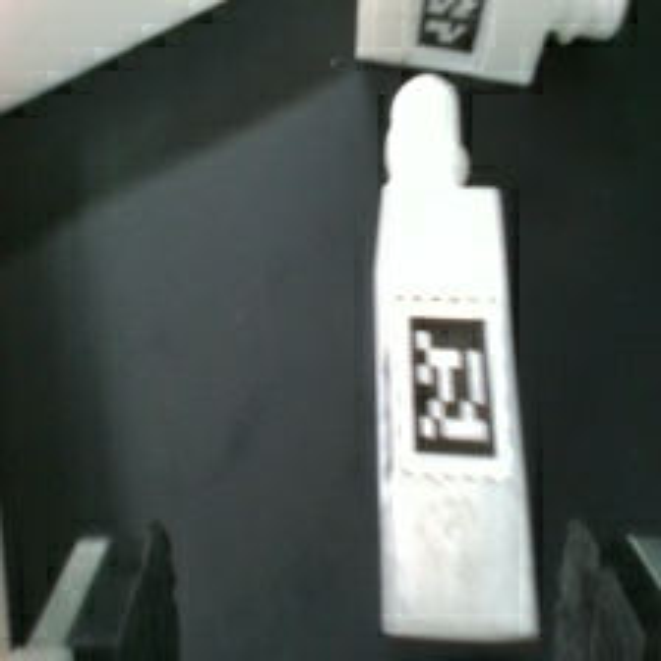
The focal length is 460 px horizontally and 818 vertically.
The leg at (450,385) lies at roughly 4.5 inches from the camera.
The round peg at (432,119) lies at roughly 5.4 inches from the camera.
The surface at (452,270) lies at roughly 4.7 inches from the camera.
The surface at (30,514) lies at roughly 5.3 inches from the camera.
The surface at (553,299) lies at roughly 6.0 inches from the camera.
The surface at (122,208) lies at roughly 6.2 inches from the camera.
